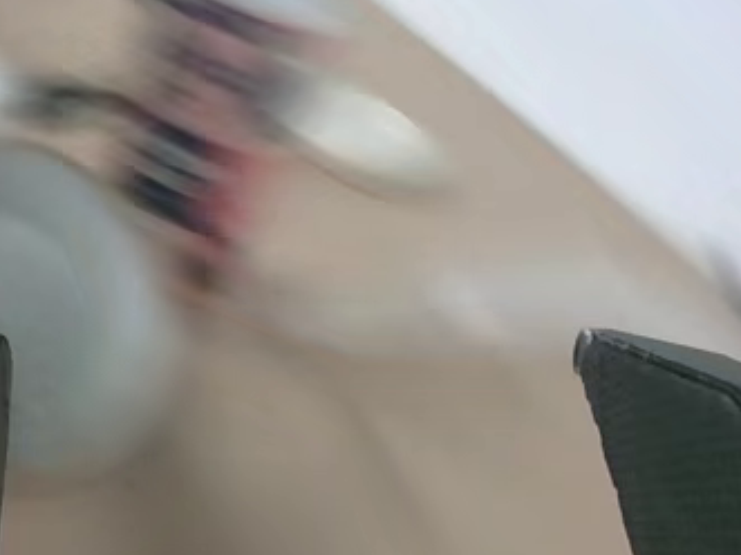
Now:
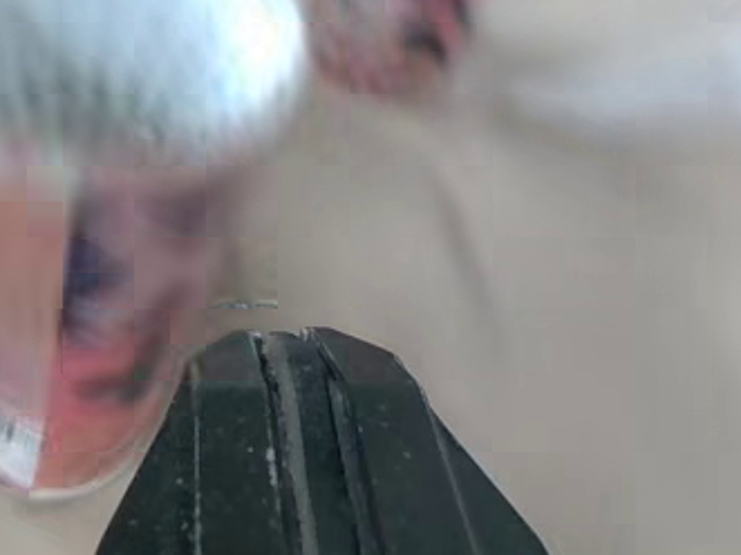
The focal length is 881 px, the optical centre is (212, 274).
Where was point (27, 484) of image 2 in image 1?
out of view
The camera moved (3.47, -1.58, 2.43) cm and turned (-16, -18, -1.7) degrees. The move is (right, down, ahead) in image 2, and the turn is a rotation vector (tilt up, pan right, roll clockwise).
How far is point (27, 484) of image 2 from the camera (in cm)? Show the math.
In image 1: out of view, so can't triangulate
Depth by eye ≈ 22.8 cm
